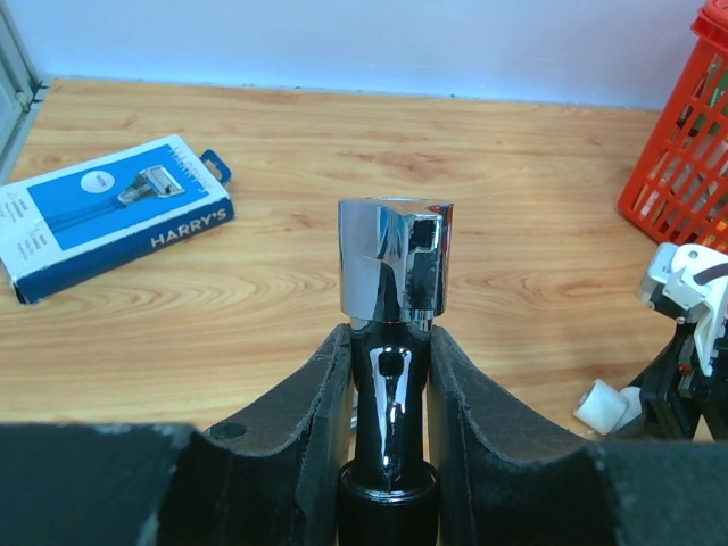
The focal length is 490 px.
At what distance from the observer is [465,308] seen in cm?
47.1

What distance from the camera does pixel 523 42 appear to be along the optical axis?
0.680 meters

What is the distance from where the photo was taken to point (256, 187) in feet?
1.784

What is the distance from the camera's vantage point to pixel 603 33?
2.232 ft

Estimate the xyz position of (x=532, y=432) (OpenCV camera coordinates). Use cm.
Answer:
(2.6, 2.5, 7.4)

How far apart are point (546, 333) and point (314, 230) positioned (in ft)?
0.833

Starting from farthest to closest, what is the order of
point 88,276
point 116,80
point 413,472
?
point 116,80, point 88,276, point 413,472

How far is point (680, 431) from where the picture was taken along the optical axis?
0.299 meters

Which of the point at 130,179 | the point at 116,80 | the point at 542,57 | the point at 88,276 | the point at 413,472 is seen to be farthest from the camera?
the point at 542,57

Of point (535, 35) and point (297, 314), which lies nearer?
point (297, 314)

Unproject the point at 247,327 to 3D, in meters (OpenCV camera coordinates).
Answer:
(-0.101, 0.047, 0.435)

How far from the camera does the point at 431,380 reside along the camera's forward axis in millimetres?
126

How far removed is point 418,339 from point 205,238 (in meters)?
0.408

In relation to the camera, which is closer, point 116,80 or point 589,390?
point 589,390

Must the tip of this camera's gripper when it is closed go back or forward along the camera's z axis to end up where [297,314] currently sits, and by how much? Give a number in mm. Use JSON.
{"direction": "forward", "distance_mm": 299}

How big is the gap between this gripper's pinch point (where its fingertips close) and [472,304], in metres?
0.342

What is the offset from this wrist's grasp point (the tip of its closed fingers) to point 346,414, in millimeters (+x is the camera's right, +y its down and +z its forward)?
(-12, 13, -38)

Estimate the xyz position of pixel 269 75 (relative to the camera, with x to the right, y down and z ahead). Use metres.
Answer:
(-0.128, -0.268, 0.677)

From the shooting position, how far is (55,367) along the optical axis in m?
0.394

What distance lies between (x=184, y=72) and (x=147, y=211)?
28.8 cm

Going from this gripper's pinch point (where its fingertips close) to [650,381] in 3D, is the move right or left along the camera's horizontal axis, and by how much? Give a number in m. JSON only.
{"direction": "right", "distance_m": 0.178}

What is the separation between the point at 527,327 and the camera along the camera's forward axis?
1.528 feet

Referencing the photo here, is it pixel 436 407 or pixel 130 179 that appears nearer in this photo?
pixel 436 407

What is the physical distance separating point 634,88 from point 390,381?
83.0 centimetres

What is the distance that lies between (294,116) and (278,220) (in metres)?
0.184

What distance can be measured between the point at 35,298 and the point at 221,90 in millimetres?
352

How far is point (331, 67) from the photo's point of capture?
0.678 meters
